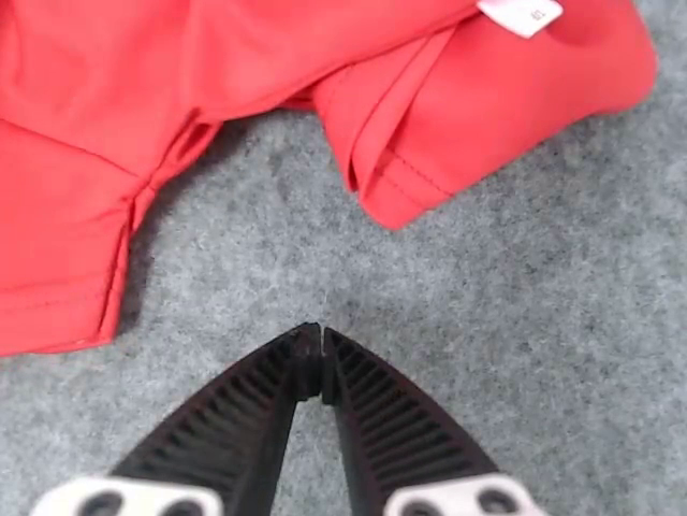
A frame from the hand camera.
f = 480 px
[request] Depth of the red shirt at x=215, y=63 from the viewer? Reply in plain English.
[reply] The range from the camera to the red shirt at x=215, y=63 is 12.4 centimetres.
[request] Give the 3D distance separating pixel x=71, y=481 and the red shirt at x=215, y=63. Reply in plain English.
[reply] The distance from pixel x=71, y=481 to the red shirt at x=215, y=63 is 11.8 centimetres.
[request] How far from the camera would you say pixel x=318, y=160 is? Reply in plain English.
[reply] Pixel x=318, y=160 is at a depth of 14.3 centimetres.
[request] Between pixel x=87, y=201 and pixel x=491, y=374, how far is it? Reply in plain English.
[reply] The 3D distance between pixel x=491, y=374 and pixel x=87, y=201 comes to 12.0 centimetres.
[request] Looking at this photo, is pixel x=159, y=318 or pixel x=196, y=487 farther from where the picture was taken? Reply in plain English.
[reply] Between pixel x=196, y=487 and pixel x=159, y=318, the one that lies farther from the camera is pixel x=159, y=318.
[request] Compute the depth of pixel x=71, y=481 in camera coordinates. Reply in plain English.
[reply] The distance from the camera to pixel x=71, y=481 is 13.2 centimetres.
[request] How far away does pixel x=491, y=374 sit from the point where this was shot? Reply in plain English.
[reply] Pixel x=491, y=374 is at a depth of 13.8 centimetres.
[request] how far between pixel x=318, y=160 and pixel x=159, y=318
Reply in plain English.
[reply] The 3D distance between pixel x=318, y=160 and pixel x=159, y=318 comes to 6.4 centimetres.
